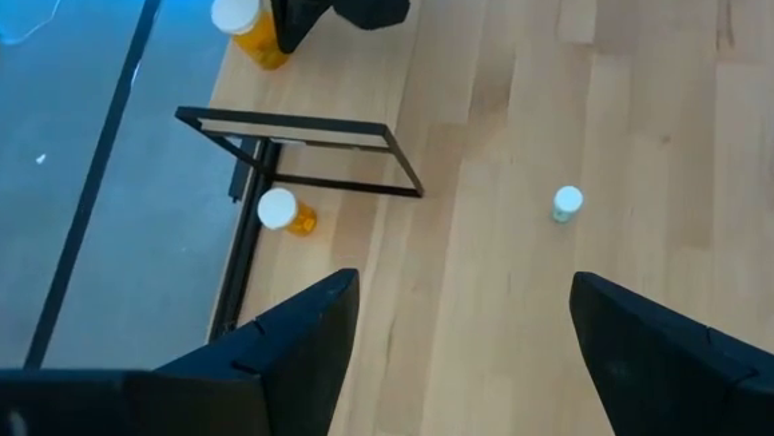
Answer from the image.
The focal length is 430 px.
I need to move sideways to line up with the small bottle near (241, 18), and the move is 17.4 centimetres left.
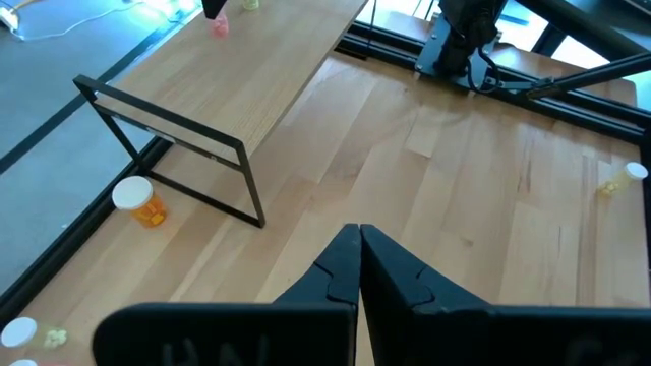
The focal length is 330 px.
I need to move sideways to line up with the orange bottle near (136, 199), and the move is 24.6 centimetres left.
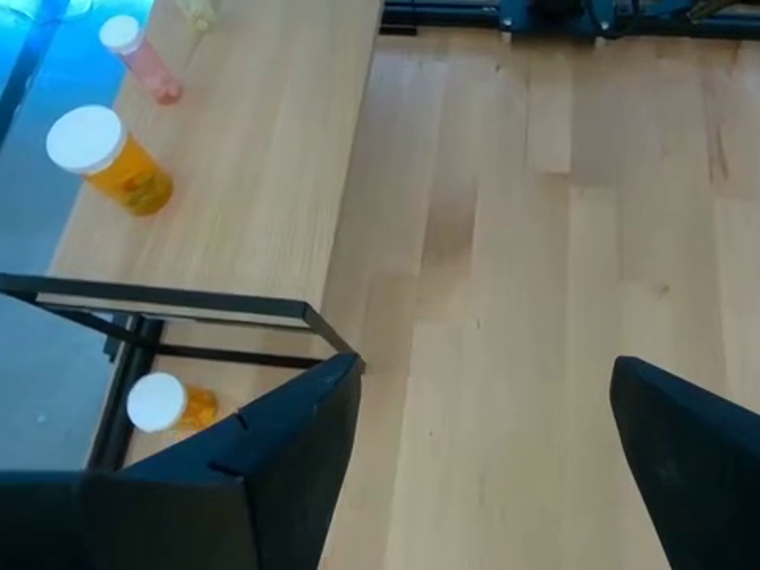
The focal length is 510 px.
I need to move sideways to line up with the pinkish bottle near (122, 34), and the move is 23.0 centimetres left.
